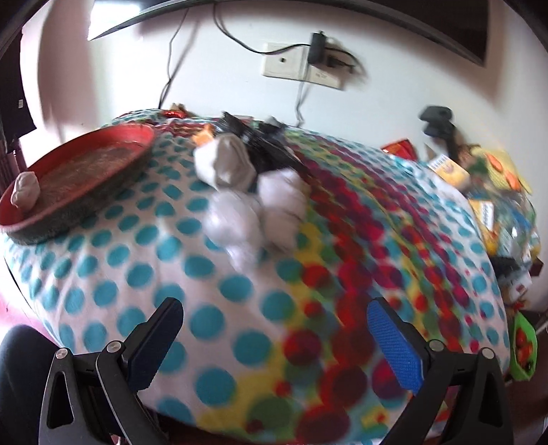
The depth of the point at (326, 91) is 42 cm.
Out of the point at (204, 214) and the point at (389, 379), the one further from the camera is the point at (204, 214).
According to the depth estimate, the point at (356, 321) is 14 cm from the camera.
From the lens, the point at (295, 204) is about 18 cm away.
